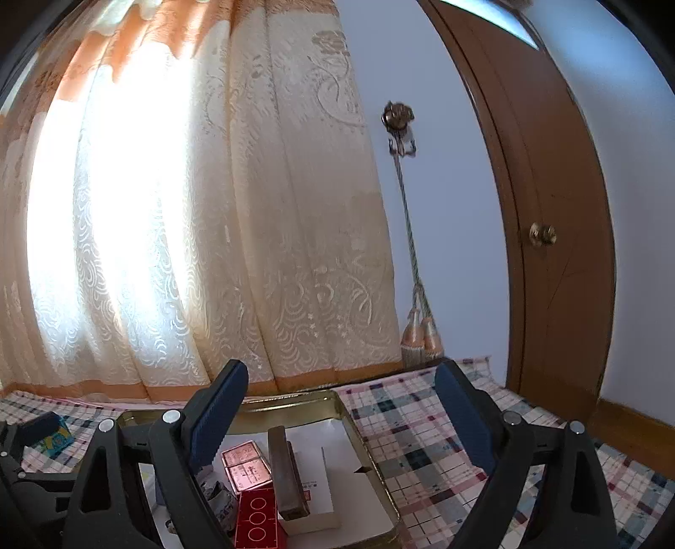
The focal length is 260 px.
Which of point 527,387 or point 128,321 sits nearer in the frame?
point 128,321

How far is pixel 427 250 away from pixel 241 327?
34.7 centimetres

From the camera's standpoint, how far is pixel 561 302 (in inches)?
22.57

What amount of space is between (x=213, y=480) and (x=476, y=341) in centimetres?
54.4

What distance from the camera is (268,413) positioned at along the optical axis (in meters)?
0.270

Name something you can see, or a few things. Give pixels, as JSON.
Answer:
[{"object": "red brick", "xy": [257, 524]}, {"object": "white box", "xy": [323, 503]}]

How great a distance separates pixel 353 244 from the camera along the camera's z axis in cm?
36.4

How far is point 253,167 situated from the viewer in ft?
1.039

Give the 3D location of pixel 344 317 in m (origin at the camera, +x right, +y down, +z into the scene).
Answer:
(0.006, 0.039, 0.382)

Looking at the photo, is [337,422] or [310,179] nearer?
[337,422]

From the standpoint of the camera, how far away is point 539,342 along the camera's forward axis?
1.850ft

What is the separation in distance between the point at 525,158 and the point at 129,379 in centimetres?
104.3

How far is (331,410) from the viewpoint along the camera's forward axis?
27.9 centimetres

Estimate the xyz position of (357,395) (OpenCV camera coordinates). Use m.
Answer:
(0.024, 0.149, 0.348)

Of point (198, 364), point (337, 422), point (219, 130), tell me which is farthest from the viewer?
point (198, 364)

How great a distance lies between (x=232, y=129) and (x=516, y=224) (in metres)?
0.632

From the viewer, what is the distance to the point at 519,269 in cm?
52.7

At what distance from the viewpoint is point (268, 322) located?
361 millimetres
